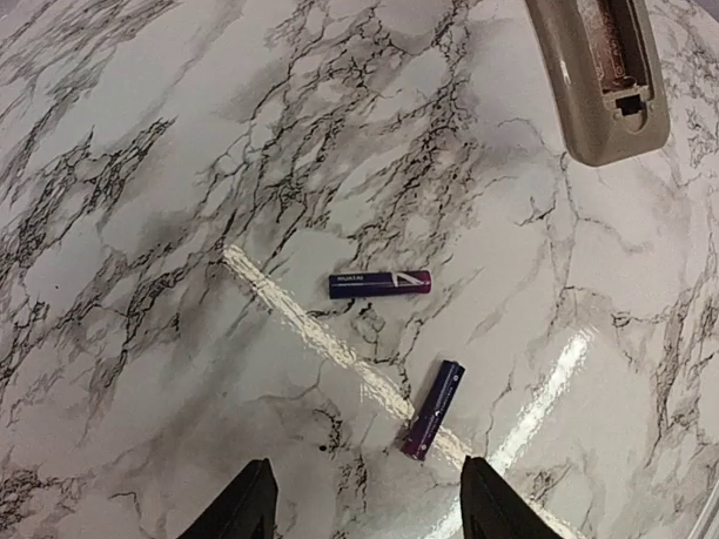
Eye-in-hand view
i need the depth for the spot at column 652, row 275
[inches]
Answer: 7.1 inches or so.
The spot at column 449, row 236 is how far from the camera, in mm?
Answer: Looks like 181 millimetres.
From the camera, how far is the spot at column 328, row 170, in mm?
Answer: About 188 millimetres from the camera.
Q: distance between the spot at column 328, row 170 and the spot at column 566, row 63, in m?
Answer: Roughly 0.118 metres in a straight line.
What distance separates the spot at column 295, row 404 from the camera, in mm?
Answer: The spot at column 295, row 404 sits about 157 millimetres away.
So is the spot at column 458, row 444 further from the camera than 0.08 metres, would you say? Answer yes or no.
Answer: yes
